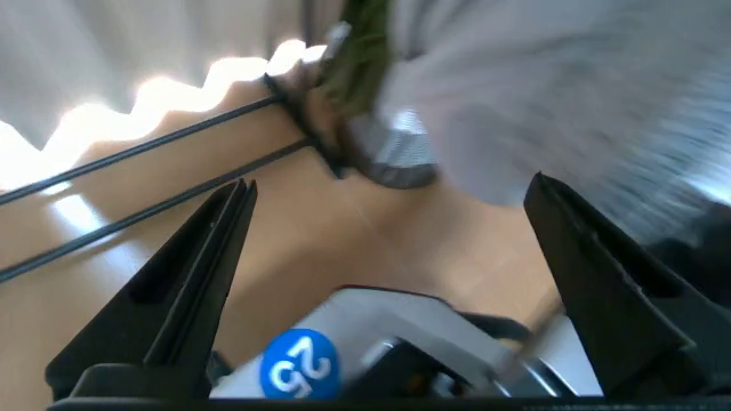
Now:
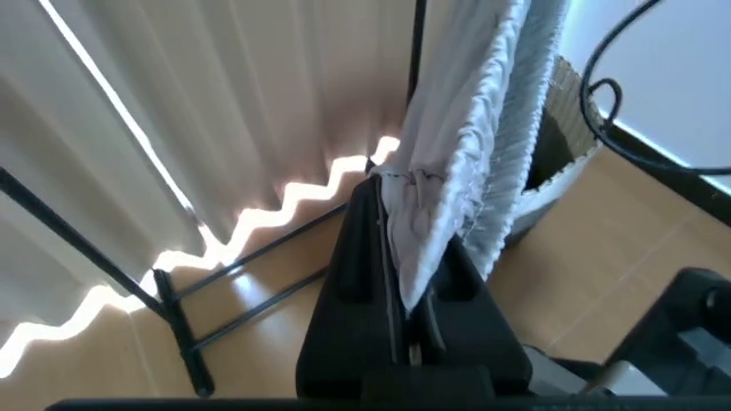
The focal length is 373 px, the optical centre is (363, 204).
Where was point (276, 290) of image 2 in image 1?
[115, 218]
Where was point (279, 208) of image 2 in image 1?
[128, 110]
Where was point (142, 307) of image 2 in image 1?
out of view
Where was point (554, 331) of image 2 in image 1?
[465, 282]
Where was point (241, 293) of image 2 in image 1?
[63, 219]
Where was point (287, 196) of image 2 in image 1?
[141, 97]
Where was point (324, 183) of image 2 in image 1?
[199, 84]
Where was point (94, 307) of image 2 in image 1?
out of view
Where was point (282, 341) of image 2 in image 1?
[114, 286]
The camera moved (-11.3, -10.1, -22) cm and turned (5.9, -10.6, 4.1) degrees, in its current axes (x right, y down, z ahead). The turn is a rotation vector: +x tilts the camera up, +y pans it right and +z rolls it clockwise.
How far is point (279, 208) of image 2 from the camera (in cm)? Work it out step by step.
Same point in image 1: (128, 110)
Lens distortion: small
With the camera's turn undone = (128, 110) rotated by (-5.9, 10.6, -4.1) degrees = (214, 169)
Disparity in x = 214 − 279 = -65 px
Pixels from centre = 214 − 363 = -149 px
Depth = (focal length × move right − pixels from centre × move ahead) / disparity = (373 × (-11.3) − (-149) × (-22)) / (-65) = (-4214.9 − 3278) / (-65) = -7492.9 / (-65) = 115.3 cm
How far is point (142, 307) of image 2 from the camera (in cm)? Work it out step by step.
Same point in image 1: out of view, so can't triangulate
Depth by eye ≈ 101.8 cm
